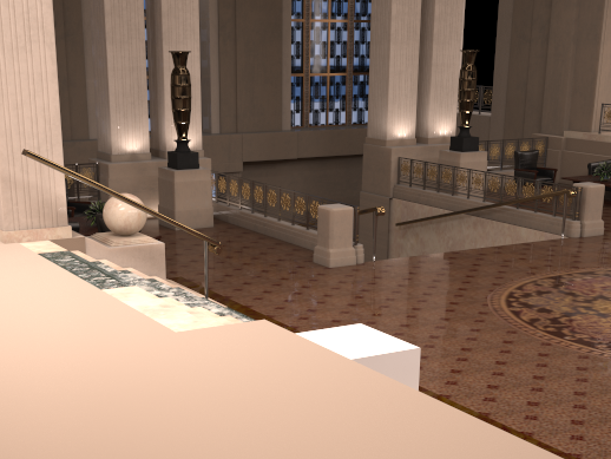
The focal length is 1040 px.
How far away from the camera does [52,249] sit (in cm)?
1083

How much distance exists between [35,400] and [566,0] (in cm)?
1965

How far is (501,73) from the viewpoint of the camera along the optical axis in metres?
25.7

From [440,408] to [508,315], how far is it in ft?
20.6

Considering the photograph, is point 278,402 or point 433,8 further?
point 433,8

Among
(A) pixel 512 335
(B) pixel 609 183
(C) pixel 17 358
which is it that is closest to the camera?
(C) pixel 17 358

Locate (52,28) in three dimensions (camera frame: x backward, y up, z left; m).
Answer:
(-11.10, 2.00, 2.58)

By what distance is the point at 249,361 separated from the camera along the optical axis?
7.06m

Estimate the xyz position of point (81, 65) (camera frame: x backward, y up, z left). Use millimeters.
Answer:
(-24882, 3685, 5134)

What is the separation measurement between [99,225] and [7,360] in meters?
6.85

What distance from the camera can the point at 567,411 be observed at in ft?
29.4

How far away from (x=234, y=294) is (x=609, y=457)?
20.3ft

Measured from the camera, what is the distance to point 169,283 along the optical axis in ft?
38.2

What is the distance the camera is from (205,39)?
26677 mm

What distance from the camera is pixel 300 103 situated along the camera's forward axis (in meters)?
28.8

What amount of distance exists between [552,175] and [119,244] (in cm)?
1246

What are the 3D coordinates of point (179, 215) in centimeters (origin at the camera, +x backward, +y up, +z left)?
(-1747, 22, 207)

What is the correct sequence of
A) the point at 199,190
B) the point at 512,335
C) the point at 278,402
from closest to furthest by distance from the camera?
the point at 278,402
the point at 512,335
the point at 199,190

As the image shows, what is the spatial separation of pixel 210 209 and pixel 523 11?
10.7 m

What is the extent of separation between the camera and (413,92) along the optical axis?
2153cm

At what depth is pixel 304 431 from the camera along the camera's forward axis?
5.76m

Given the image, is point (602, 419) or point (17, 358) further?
point (602, 419)

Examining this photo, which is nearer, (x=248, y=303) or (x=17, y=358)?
(x=17, y=358)
